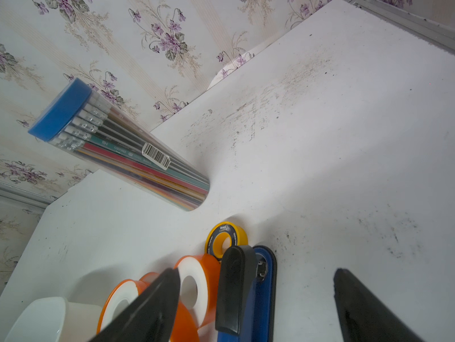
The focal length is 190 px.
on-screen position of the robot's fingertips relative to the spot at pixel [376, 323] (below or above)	above
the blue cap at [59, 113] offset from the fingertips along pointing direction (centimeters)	11
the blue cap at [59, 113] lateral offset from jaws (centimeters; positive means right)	-18
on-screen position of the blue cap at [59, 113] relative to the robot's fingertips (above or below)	above
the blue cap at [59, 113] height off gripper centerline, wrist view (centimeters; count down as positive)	-5
